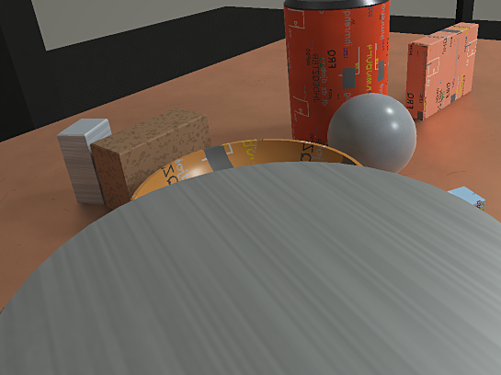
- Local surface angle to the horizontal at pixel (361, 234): 0°
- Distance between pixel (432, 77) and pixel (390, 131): 13 cm
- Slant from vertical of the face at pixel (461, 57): 0°
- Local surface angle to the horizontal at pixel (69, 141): 90°
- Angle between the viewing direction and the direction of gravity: 60°
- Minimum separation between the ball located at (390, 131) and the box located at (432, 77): 8 cm
